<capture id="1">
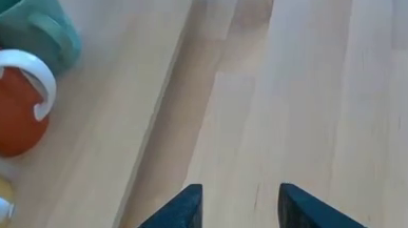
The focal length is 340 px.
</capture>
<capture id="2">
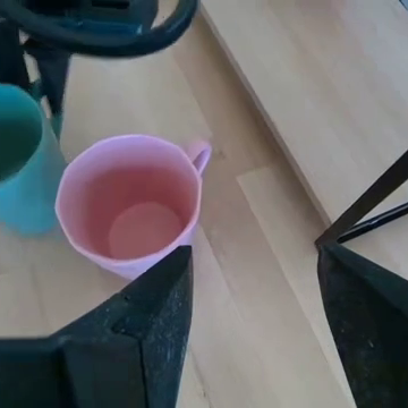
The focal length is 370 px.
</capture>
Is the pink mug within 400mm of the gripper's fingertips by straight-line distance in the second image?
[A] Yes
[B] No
A
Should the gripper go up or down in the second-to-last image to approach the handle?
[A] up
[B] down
A
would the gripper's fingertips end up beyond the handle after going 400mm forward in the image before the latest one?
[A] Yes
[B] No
A
